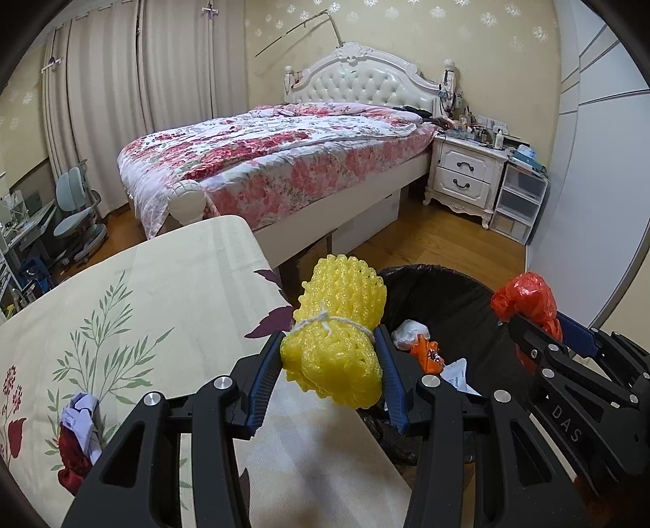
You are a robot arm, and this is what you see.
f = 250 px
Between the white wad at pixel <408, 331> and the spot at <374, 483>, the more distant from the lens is the white wad at pixel <408, 331>.
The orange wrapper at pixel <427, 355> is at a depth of 323 mm.
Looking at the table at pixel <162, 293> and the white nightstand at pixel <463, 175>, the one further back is the white nightstand.
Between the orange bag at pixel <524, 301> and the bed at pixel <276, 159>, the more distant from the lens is the bed.
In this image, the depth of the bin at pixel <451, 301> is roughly 347 mm.
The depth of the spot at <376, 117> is 1351 mm.
